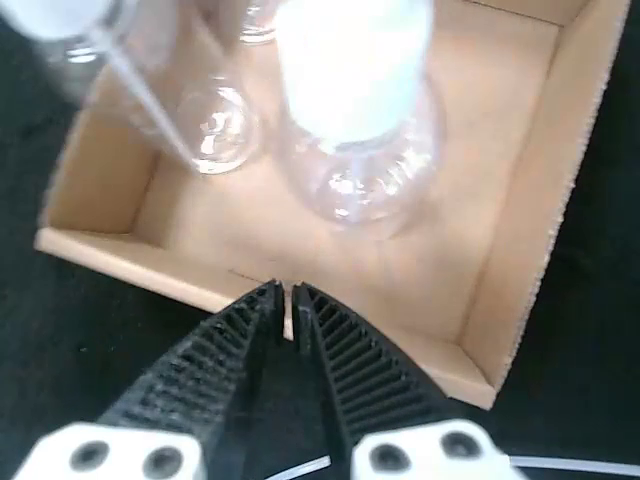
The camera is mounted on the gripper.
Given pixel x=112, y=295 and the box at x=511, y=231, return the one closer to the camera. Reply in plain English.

In this photo, of pixel x=112, y=295 and the box at x=511, y=231, the one closer to the camera is the box at x=511, y=231.

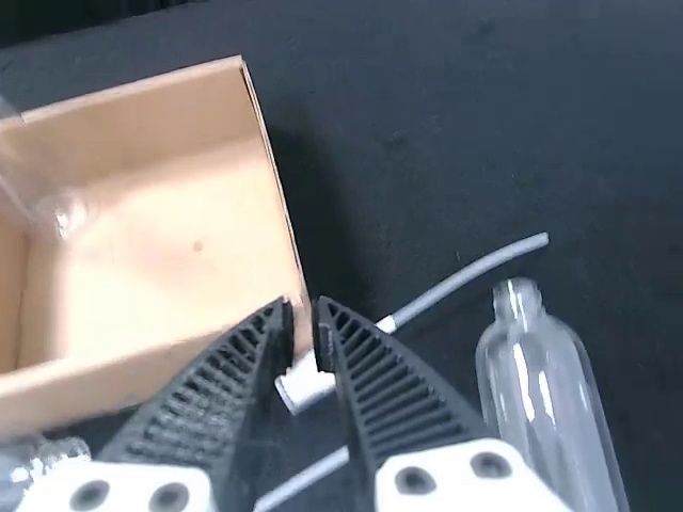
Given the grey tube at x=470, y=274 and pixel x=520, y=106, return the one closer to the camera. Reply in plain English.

In this photo, of the grey tube at x=470, y=274 and pixel x=520, y=106, the one closer to the camera is the grey tube at x=470, y=274.

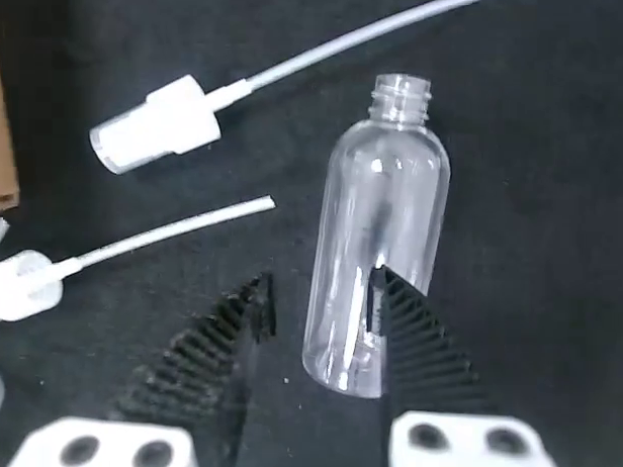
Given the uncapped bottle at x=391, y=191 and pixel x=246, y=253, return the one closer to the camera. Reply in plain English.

In this photo, of the uncapped bottle at x=391, y=191 and pixel x=246, y=253, the one closer to the camera is the uncapped bottle at x=391, y=191.

